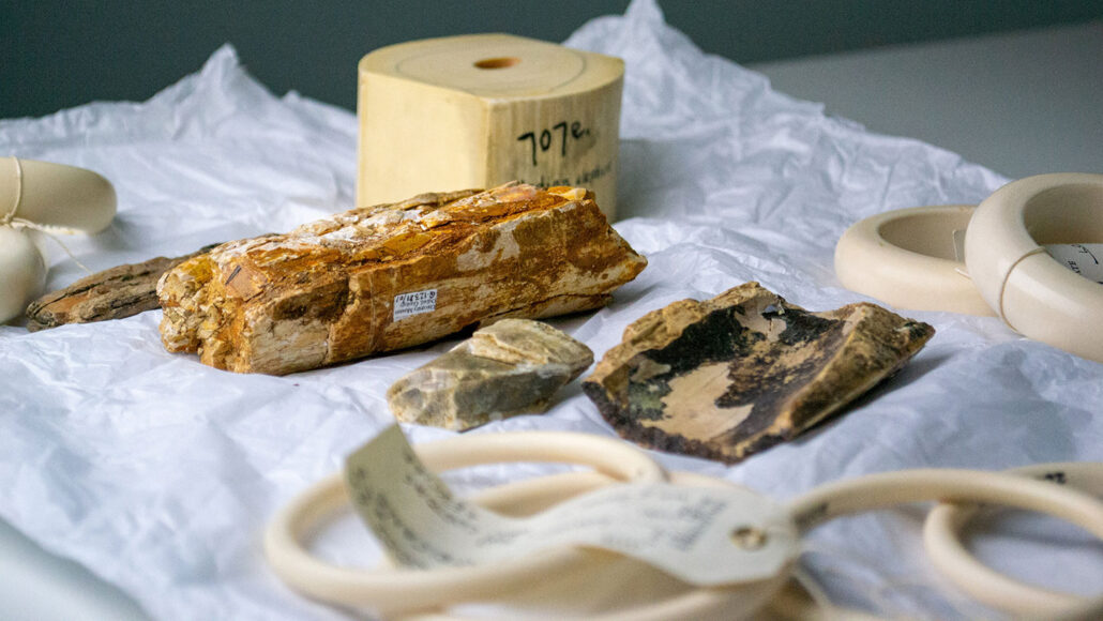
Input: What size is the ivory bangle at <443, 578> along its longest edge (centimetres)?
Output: About 8.7 centimetres
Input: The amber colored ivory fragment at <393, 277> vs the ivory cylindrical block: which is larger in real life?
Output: The amber colored ivory fragment
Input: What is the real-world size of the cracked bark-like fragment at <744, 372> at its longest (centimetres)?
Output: About 9.8 centimetres
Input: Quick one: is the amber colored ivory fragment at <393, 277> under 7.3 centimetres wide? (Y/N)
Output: Y
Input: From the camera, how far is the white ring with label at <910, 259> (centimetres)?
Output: About 50.4 centimetres
